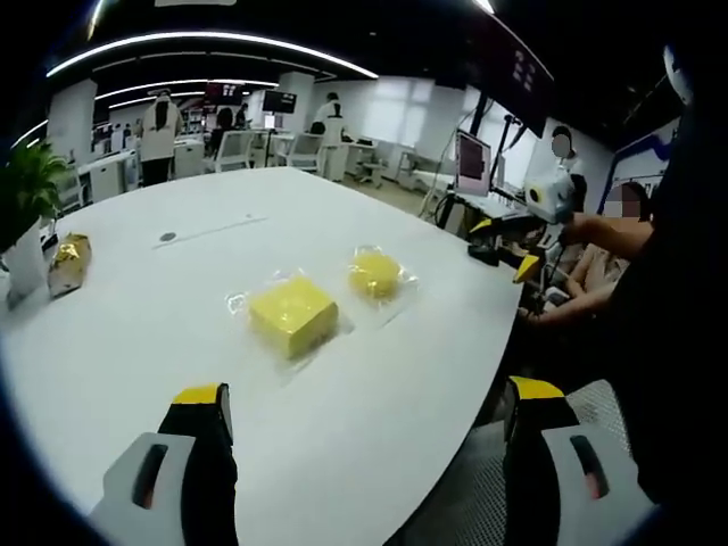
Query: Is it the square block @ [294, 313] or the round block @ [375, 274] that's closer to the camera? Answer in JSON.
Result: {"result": "square block"}
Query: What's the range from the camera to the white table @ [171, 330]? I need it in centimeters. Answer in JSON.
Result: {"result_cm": 23}
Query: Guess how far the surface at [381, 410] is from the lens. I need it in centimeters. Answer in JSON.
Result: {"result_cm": 23}
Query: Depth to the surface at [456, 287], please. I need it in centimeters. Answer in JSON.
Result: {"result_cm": 47}
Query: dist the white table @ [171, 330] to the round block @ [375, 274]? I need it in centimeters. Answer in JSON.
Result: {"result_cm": 31}
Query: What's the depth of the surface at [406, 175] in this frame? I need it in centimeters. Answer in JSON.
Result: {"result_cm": 485}
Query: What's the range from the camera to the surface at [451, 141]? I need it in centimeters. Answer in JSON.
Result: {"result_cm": 410}
